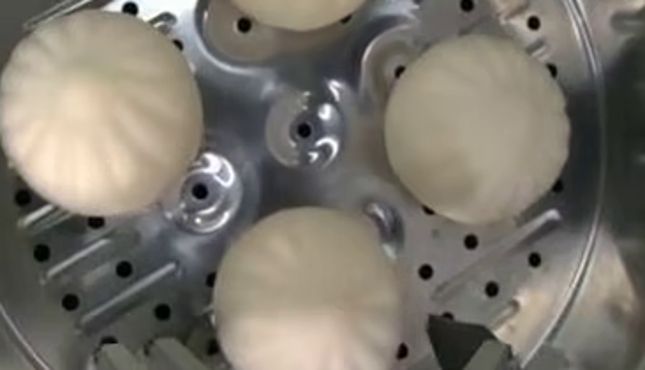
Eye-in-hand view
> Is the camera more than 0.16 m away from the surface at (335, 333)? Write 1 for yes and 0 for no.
1
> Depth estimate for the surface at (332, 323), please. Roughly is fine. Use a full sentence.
From where the picture was taken, the surface at (332, 323) is about 0.22 m away.
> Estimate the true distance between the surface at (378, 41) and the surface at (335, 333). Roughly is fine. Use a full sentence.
A straight line from the surface at (378, 41) to the surface at (335, 333) would be 0.12 m long.
